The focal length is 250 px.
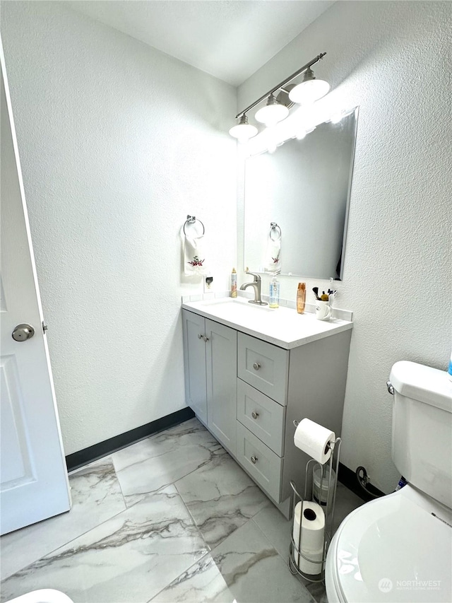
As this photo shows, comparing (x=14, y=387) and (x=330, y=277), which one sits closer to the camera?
(x=14, y=387)

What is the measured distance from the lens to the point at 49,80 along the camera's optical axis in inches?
45.9

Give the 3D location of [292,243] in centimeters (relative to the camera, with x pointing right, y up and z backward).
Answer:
(41, 36, -155)

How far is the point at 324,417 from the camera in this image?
123 cm

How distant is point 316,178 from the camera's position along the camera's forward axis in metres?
1.37

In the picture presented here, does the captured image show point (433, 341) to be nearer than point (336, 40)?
Yes

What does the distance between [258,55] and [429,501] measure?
2.25m

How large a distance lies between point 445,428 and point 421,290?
0.50 m

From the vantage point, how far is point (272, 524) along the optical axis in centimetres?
115

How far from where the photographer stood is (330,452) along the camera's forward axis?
3.03 feet

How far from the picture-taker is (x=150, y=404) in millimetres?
1694

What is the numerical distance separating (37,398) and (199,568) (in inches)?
38.0

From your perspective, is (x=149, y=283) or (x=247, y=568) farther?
(x=149, y=283)

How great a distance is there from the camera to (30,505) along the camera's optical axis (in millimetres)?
1141

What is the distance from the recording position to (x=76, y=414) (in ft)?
4.70

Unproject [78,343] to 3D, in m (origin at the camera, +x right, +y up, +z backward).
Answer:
(-0.82, -0.23, -1.39)

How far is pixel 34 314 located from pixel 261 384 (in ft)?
3.32

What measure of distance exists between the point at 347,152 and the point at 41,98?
1.46m

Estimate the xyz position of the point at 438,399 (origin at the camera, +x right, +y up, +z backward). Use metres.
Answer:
(0.68, -0.31, -0.80)

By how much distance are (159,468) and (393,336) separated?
1.44 meters

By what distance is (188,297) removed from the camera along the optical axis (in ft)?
5.74
